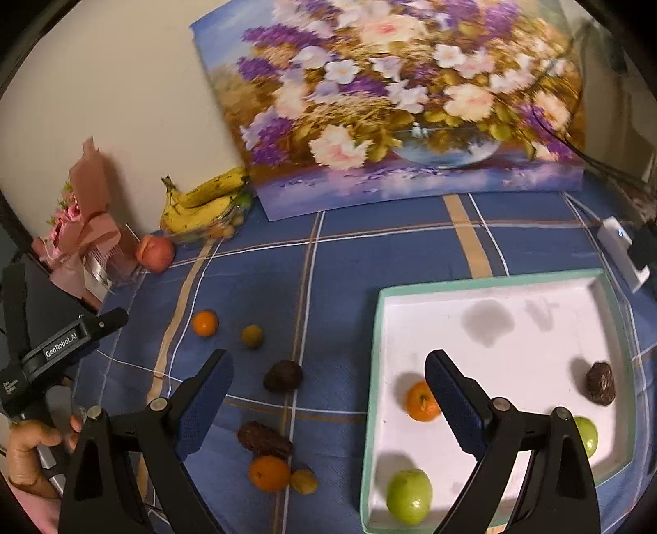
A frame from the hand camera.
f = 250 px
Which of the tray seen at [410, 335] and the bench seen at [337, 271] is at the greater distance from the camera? The bench is further away.
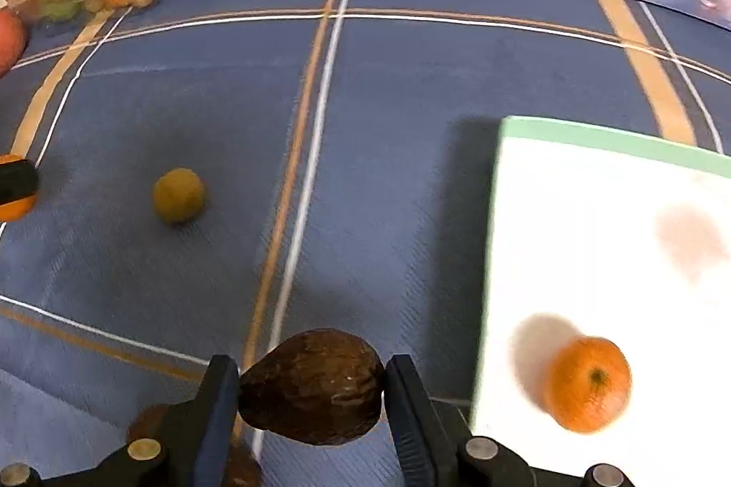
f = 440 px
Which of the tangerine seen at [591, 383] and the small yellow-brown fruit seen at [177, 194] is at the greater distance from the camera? The small yellow-brown fruit is further away.
